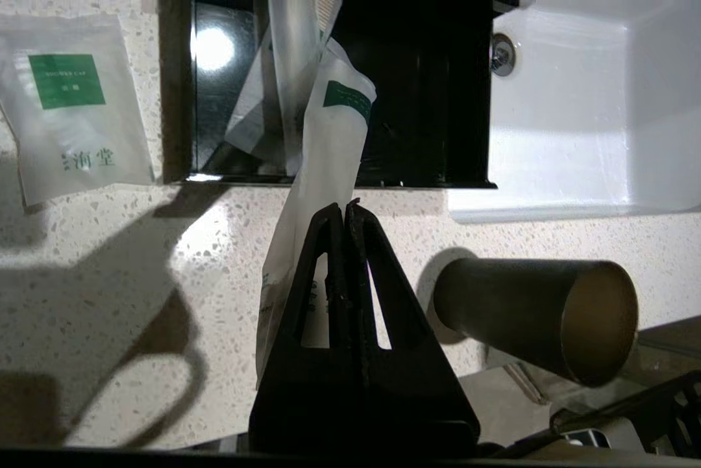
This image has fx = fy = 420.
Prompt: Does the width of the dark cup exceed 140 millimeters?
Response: no

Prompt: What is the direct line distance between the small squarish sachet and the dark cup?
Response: about 289 millimeters

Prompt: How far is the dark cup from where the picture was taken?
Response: about 257 millimeters

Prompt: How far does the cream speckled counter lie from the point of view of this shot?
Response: about 241 millimeters

